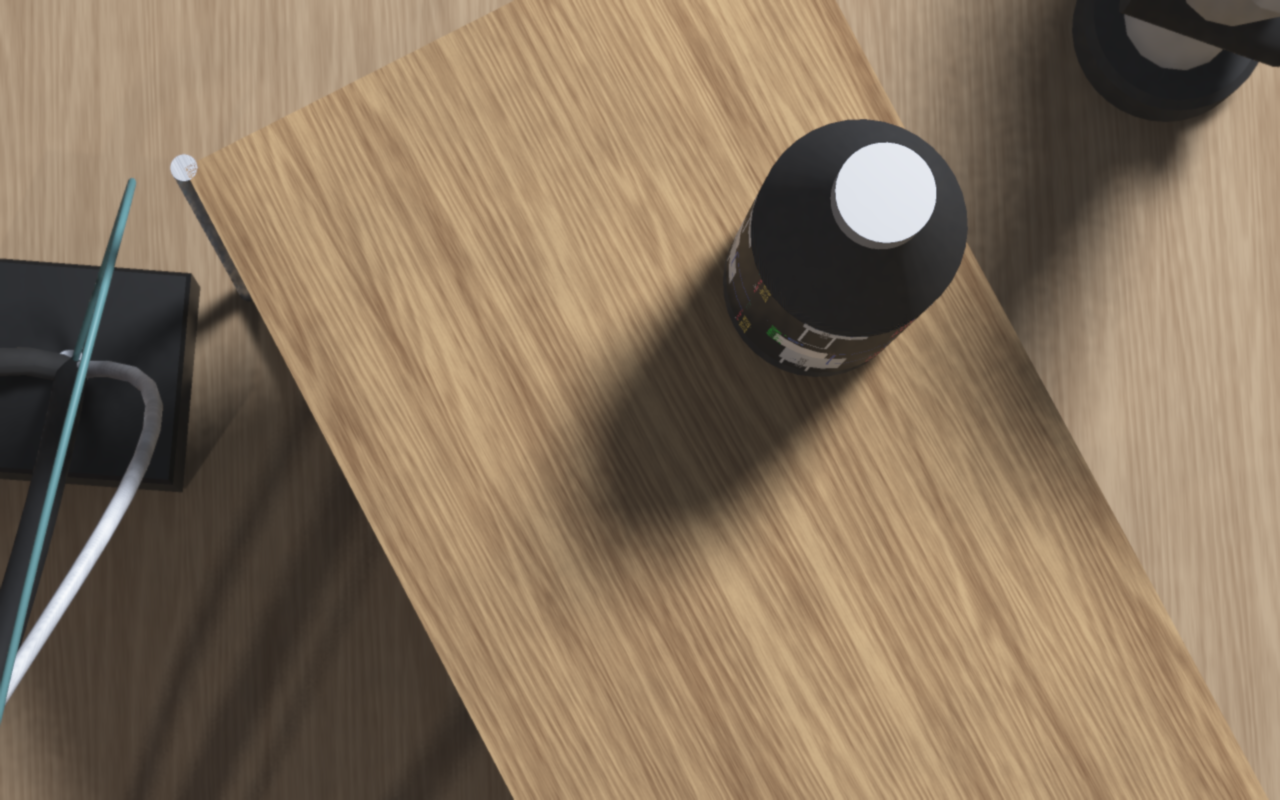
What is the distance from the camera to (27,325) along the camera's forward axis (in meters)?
1.35

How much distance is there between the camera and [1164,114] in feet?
4.63

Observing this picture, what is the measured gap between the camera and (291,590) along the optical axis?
54.67 inches

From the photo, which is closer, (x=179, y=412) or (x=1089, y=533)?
(x=1089, y=533)

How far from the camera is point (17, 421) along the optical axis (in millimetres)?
1342

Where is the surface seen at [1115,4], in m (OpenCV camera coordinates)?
(0.217, -0.180, 1.401)

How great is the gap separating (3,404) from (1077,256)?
0.49 meters

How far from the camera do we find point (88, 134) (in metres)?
1.41

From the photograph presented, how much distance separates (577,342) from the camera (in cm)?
109.3

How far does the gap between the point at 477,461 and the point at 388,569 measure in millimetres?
315

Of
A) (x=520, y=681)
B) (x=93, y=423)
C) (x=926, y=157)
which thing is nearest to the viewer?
(x=926, y=157)

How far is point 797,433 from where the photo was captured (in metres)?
1.09

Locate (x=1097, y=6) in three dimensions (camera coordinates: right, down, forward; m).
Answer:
(0.208, -0.179, 1.401)

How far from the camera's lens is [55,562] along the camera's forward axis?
54.50 inches

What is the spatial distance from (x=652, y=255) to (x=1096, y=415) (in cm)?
38.4

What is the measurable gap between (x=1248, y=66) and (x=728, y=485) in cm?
43.7

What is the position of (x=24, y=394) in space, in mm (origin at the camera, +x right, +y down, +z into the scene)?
(-269, -2, 1344)

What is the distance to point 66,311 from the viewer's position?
4.424ft

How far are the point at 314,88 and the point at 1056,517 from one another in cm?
47.3

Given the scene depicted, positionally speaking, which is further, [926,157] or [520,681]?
[520,681]

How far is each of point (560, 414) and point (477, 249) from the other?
0.216ft

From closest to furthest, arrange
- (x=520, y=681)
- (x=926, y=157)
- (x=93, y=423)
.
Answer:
1. (x=926, y=157)
2. (x=520, y=681)
3. (x=93, y=423)

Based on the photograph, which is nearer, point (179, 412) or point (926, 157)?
point (926, 157)
